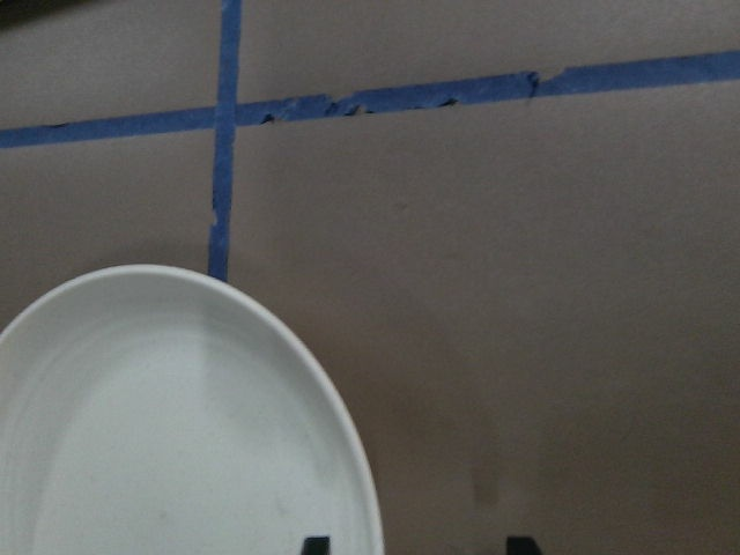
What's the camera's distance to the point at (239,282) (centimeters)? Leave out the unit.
22.1
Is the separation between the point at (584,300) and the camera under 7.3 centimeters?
No
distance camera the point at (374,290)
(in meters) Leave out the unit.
0.203
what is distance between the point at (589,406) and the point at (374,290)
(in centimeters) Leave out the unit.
8.5
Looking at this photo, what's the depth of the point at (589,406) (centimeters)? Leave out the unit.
17.8
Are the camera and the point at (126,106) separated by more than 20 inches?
No
